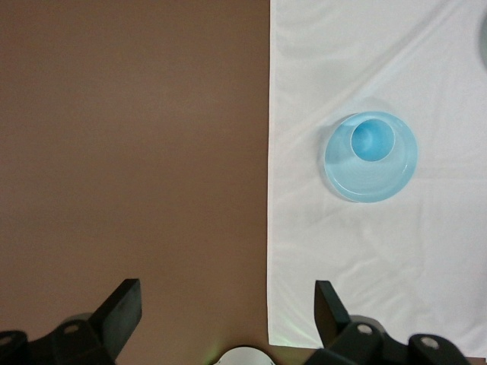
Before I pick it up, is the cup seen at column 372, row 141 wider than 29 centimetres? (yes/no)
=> no
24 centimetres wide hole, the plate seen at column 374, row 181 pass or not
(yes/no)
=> yes
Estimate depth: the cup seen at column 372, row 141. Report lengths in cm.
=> It's about 58.0 centimetres away.
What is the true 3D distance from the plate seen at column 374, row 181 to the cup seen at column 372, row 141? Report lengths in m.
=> It comes to 0.083 metres.
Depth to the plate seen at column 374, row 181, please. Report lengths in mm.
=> That's 606 millimetres.
